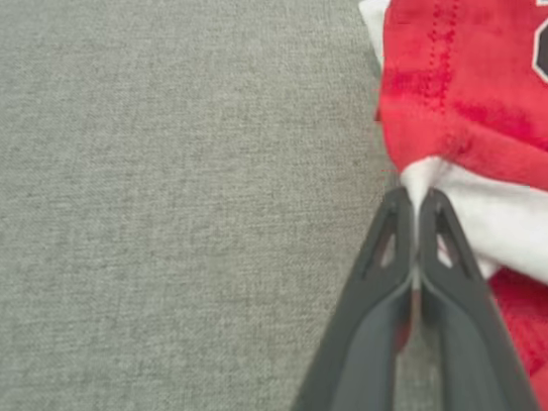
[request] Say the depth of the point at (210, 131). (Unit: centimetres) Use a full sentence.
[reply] From where the picture was taken, the point at (210, 131) is about 19 cm away.
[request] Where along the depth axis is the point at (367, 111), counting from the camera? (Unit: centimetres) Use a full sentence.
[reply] The point at (367, 111) appears at a camera distance of 18 cm.
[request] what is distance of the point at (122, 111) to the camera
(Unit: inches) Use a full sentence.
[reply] Looking through the camera, the point at (122, 111) is about 8 in away.
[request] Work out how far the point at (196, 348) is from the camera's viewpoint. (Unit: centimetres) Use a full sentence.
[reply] The point at (196, 348) has a depth from the camera of 14 cm.
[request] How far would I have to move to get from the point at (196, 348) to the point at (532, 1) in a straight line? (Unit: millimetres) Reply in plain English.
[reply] Straight-line distance, the point at (196, 348) to the point at (532, 1): 130 mm.
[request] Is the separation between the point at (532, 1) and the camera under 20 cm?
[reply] yes
